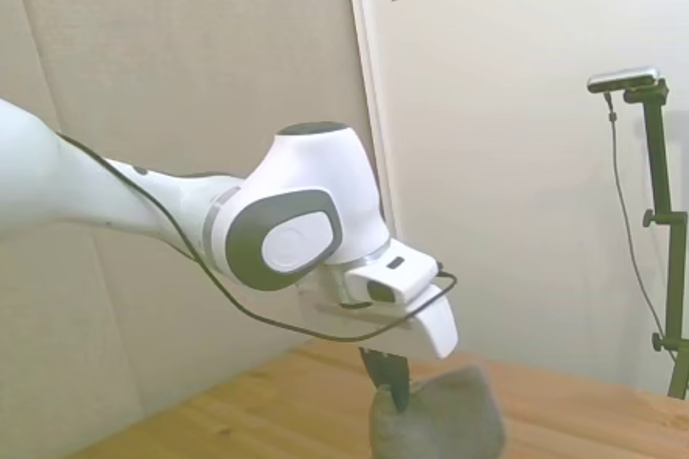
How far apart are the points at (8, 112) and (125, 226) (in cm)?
17.4
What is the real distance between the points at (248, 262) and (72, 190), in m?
0.146
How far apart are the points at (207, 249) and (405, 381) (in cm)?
28.8
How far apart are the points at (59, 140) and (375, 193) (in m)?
0.276
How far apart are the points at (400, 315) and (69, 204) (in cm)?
31.6
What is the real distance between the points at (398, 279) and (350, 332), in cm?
12.8
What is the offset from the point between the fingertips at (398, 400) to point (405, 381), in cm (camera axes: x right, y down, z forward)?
0.8, -2.6, -1.7
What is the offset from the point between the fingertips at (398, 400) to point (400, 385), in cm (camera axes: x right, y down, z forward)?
0.3, -2.4, -2.5
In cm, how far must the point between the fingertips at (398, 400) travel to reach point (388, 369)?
6.1
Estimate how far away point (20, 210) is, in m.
0.406
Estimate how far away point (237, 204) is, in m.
0.539
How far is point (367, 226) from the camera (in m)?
0.612
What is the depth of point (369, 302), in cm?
64.9
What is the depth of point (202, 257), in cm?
58.6
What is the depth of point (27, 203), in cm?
40.8
